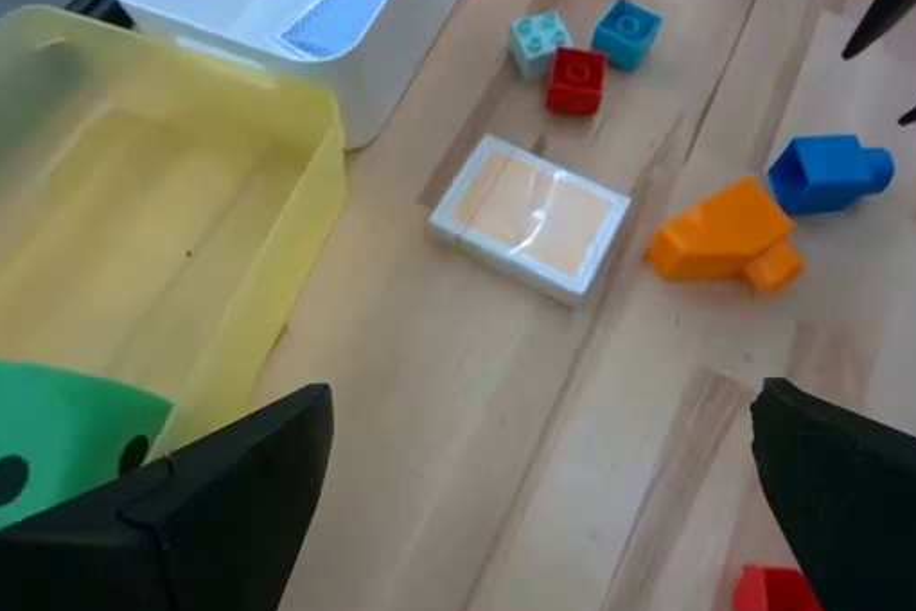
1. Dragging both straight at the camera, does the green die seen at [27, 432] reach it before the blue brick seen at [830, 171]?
yes
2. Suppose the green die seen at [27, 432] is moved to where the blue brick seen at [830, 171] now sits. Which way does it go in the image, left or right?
right
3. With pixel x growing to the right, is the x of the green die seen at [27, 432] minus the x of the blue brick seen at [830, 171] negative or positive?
negative
